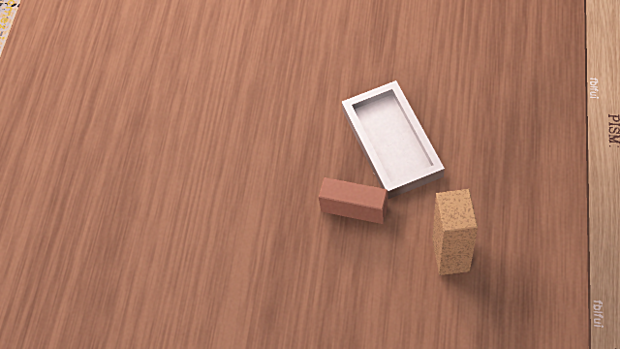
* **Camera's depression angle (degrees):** 61°
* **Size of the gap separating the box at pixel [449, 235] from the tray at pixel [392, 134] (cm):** 4.6 cm
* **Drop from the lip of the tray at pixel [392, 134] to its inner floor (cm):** 0.8 cm
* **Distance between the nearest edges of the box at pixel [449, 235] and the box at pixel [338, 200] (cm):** 4.0 cm
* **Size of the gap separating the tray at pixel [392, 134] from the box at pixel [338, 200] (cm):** 0.4 cm
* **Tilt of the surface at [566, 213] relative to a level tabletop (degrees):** 0°
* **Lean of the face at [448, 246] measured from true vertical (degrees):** 0°
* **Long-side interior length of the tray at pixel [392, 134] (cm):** 7.9 cm
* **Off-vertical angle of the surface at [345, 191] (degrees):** 90°
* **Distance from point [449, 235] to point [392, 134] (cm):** 14.3 cm
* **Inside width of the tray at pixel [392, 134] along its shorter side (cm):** 3.7 cm
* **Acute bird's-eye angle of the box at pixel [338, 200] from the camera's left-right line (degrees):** 15°
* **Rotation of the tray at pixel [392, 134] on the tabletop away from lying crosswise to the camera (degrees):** 68°
